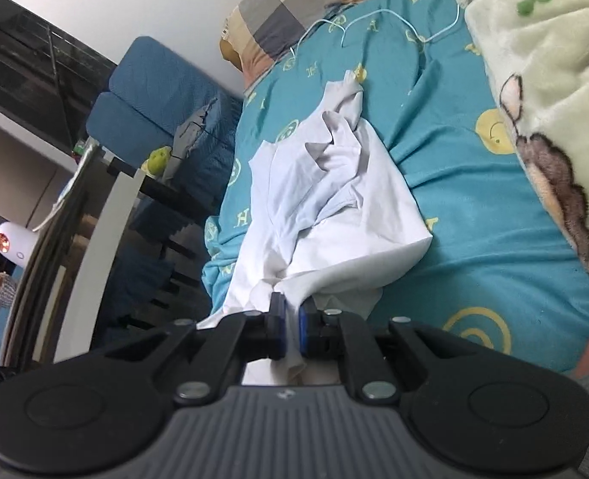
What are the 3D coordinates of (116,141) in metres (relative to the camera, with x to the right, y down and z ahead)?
(-0.985, -0.533, 1.500)

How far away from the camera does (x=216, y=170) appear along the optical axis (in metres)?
1.31

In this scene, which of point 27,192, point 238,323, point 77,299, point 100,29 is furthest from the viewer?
point 27,192

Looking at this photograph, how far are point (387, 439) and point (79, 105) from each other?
216.0 centimetres

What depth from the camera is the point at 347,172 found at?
42.7 cm

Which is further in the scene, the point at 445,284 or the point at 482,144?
the point at 482,144

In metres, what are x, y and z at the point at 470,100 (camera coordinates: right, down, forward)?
(0.256, -0.196, 0.373)

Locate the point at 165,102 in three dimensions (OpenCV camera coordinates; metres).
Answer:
(-0.648, -0.684, 1.398)

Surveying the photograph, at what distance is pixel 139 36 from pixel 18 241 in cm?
109.2

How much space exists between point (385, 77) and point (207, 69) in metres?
1.16

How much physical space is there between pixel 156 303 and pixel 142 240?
0.40m

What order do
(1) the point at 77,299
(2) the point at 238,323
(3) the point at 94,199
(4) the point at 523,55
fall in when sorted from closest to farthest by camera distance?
(2) the point at 238,323, (4) the point at 523,55, (1) the point at 77,299, (3) the point at 94,199

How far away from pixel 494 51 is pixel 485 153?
13.4 cm

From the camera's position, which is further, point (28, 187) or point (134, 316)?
point (28, 187)

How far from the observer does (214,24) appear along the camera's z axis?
1162 mm

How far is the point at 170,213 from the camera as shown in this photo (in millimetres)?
1415

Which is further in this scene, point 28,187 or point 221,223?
point 28,187

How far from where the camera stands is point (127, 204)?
2.973 feet

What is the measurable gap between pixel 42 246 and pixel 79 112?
1.40m

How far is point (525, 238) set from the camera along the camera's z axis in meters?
0.25

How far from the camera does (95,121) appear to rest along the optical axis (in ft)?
4.60

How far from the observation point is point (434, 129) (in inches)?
14.90

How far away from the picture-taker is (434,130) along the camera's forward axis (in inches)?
14.90
